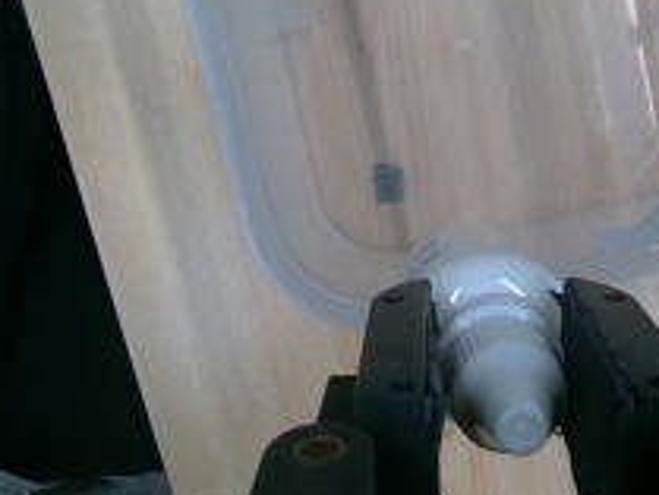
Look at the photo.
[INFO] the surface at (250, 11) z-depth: 26.9 centimetres.
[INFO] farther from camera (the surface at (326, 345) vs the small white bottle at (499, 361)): The surface at (326, 345).
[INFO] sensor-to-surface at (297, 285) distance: 28.1 centimetres.
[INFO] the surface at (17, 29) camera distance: 32.8 centimetres.
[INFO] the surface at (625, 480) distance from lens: 6.9 centimetres.
